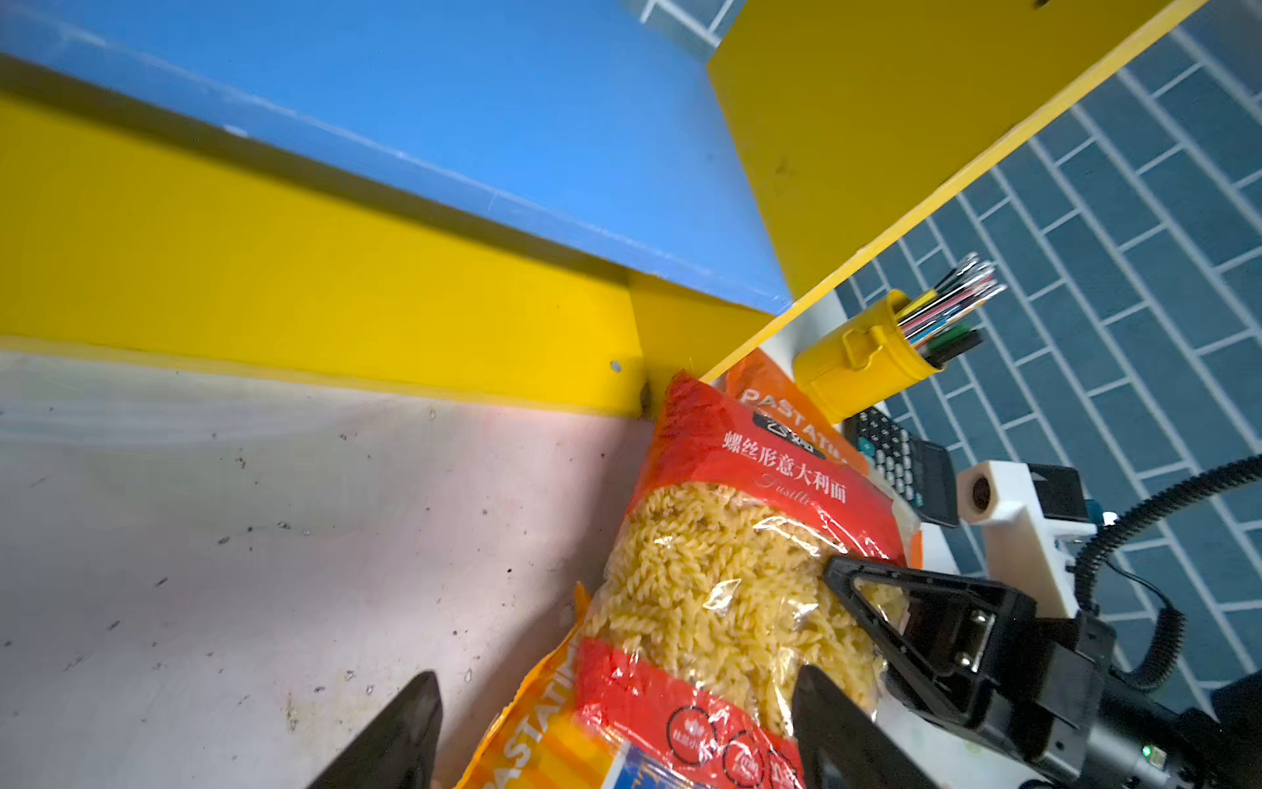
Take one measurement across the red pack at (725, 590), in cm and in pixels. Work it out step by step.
Actual span: about 13.8 cm
Opposite edges: (613, 550), (871, 643)
Span in pixels = sqrt((871 - 613)^2 + (643 - 550)^2) = 274 px
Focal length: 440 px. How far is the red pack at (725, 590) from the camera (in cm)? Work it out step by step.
Depth = focal length * actual span / span in pixels = 440 * 13.8 / 274 = 22.2 cm
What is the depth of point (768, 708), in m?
0.20
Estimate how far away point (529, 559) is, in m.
0.26
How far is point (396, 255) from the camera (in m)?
0.28
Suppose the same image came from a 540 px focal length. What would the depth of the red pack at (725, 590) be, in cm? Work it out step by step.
Depth = focal length * actual span / span in pixels = 540 * 13.8 / 274 = 27.2 cm
